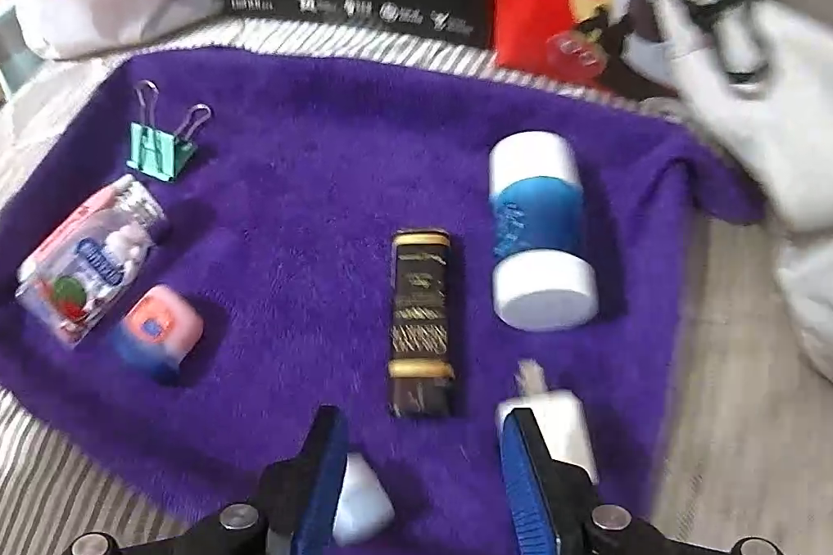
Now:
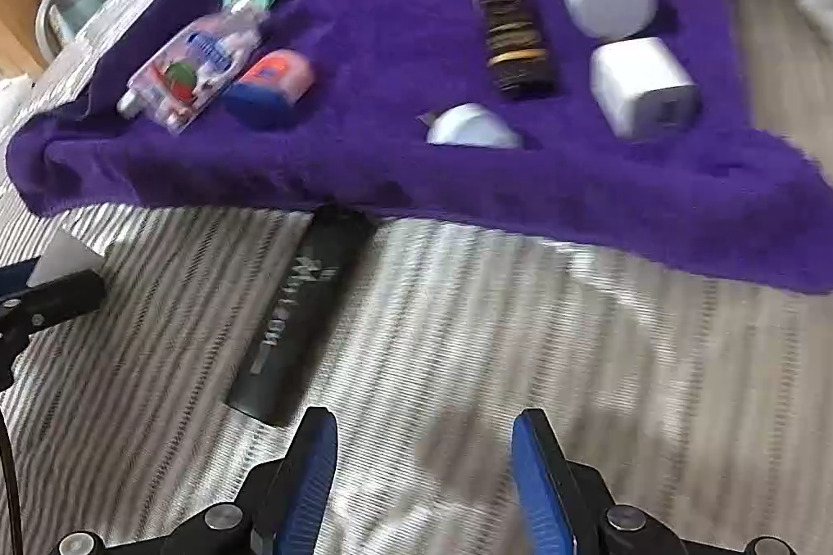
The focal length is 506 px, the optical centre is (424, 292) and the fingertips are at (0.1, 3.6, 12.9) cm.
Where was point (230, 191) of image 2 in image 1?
[102, 449]
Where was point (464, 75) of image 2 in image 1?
[361, 367]
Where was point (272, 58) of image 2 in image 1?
[159, 301]
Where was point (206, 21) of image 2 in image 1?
[99, 217]
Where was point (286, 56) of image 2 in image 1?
[174, 302]
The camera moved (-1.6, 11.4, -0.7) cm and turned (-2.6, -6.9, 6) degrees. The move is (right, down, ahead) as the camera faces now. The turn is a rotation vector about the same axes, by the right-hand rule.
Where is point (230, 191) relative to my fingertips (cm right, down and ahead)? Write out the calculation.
In image 1: (102, 449)
Lens distortion: too large to triangulate
Depth by eye ≈ 18.8 cm
Right of the camera ≈ -7.7 cm
Down from the camera ≈ -4.0 cm
Offset = (right, down, depth) − fingertips = (-7.7, -4.0, 18.8) − (0.1, 3.6, 12.9) = (-7.8, -7.6, 5.9) cm
Is that point where the fingertips would close? no
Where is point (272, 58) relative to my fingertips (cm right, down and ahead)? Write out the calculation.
In image 1: (159, 301)
Lens distortion: too large to triangulate
Depth by eye ≈ 20.8 cm
Right of the camera ≈ -7.0 cm
Down from the camera ≈ -10.8 cm
Offset = (right, down, depth) − fingertips = (-7.0, -10.8, 20.8) − (0.1, 3.6, 12.9) = (-7.1, -14.4, 7.9) cm
Is that point where the fingertips would close? no
